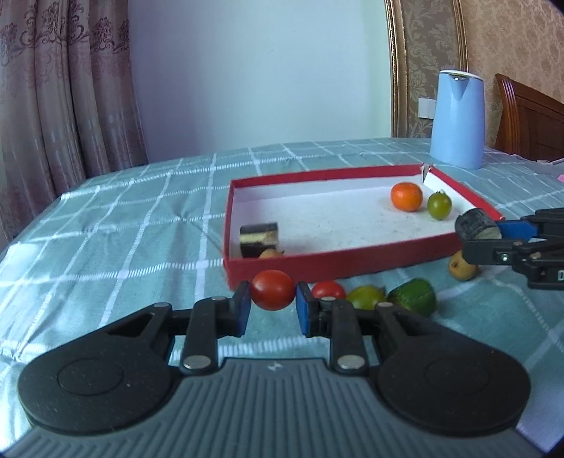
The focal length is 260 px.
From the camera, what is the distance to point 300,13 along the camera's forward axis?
2.906 feet

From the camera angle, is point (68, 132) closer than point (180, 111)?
Yes

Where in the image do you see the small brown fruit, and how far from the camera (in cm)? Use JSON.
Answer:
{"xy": [270, 253], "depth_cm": 21.8}

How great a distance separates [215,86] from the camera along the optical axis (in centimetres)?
108.0

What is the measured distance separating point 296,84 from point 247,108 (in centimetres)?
25.1

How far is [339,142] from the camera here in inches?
26.96

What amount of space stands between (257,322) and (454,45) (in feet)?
4.381

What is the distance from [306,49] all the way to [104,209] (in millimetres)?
1042

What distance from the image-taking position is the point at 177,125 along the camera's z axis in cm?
117.7

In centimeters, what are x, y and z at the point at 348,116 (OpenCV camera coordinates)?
(33.9, -49.0, 110.0)

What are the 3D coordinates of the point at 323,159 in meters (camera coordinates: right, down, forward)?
(0.103, -0.134, 0.537)

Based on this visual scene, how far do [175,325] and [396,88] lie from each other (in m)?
1.154

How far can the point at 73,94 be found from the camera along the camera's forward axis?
696 millimetres

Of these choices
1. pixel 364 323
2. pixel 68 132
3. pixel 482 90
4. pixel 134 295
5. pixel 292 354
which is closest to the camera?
pixel 364 323

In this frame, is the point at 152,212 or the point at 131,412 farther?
the point at 152,212

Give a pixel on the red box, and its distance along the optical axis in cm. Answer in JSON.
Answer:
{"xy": [317, 265], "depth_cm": 20.7}

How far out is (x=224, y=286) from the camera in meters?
0.222

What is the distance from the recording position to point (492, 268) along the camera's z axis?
0.200 m

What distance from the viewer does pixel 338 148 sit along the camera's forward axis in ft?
2.044
